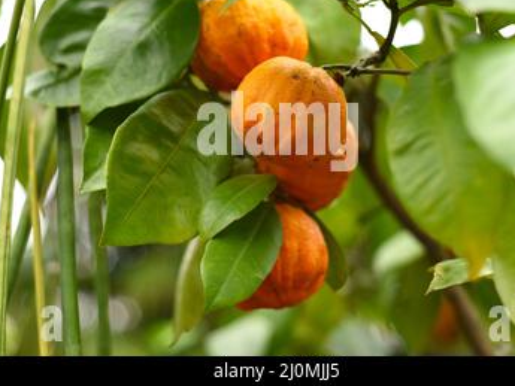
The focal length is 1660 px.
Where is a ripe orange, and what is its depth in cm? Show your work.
Position in the image: (281, 103)
Opposite edges: (236, 94), (345, 124)
Span in the image = √((345 - 236)² + (124 - 94)²) = 113 px
Physical span ≈ 6.2 cm
Distance = focal length × physical span / span in the image = 1660 × 6.2 / 113 = 91.1 cm
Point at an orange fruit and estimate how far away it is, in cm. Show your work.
Position in the image: (245, 38)
Opposite edges: (191, 64), (297, 14)
Span in the image = √((297 - 191)² + (64 - 14)²) = 117 px
Physical span ≈ 7.0 cm
Distance = focal length × physical span / span in the image = 1660 × 7.0 / 117 = 99.3 cm
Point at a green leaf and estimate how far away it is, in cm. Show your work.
Position in the image: (444, 167)
Opposite edges: (412, 75), (479, 267)
Span in the image = √((479 - 412)² + (267 - 75)²) = 203 px
Physical span ≈ 9.3 cm
Distance = focal length × physical span / span in the image = 1660 × 9.3 / 203 = 76.0 cm
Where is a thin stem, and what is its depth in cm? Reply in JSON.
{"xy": [9, 175], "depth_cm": 90.4}
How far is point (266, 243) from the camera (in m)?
0.938
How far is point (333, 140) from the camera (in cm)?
91.5
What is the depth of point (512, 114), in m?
0.691
